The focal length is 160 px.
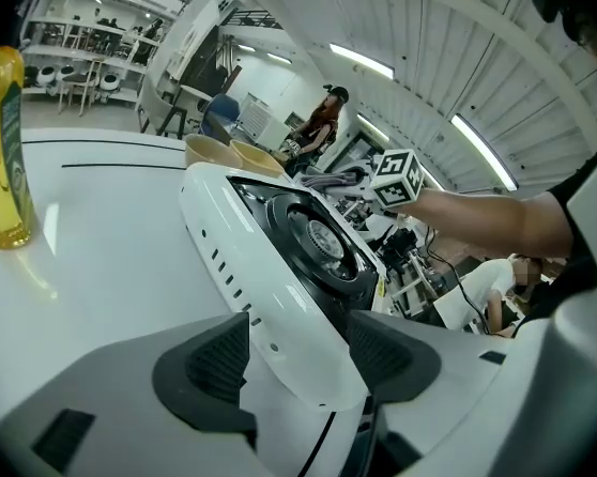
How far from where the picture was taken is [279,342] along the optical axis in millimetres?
110

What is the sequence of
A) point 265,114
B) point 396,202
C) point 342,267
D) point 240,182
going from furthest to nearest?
point 265,114 → point 396,202 → point 342,267 → point 240,182

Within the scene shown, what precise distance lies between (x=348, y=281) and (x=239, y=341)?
154 millimetres

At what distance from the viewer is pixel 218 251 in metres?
0.132

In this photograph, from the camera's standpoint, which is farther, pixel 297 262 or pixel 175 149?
pixel 175 149

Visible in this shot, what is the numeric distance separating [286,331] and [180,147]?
386mm

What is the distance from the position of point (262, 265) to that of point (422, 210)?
1.062ft

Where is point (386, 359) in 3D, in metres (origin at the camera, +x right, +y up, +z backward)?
(0.037, -0.051, -0.053)

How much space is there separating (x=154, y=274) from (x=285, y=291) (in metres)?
0.130

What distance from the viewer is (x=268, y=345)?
11.3cm

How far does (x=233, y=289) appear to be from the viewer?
128mm

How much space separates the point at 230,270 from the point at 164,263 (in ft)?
0.272

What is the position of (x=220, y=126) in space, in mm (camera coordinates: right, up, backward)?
(-595, 852, -1015)

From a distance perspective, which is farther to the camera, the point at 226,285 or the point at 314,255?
the point at 314,255

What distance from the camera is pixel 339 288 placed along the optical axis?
0.167 meters

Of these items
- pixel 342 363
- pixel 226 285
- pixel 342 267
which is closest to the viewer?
pixel 342 363

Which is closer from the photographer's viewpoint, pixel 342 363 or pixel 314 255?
pixel 342 363

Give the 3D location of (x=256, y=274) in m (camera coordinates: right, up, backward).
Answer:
(-0.033, -0.028, -0.121)

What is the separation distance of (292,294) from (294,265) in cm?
3.3

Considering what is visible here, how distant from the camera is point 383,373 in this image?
5.4 cm

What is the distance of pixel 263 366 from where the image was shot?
0.442 ft

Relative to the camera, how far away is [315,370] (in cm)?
10.1

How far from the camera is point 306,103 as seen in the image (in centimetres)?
385.1
